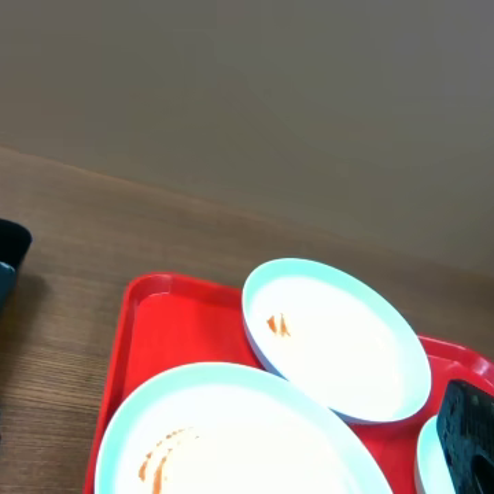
The side offset from the fingertips to the back plate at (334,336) works out to 11.4 cm to the right.
Only counting the approach direction, the back plate is forward of the fingertip plane by 28.3 cm.
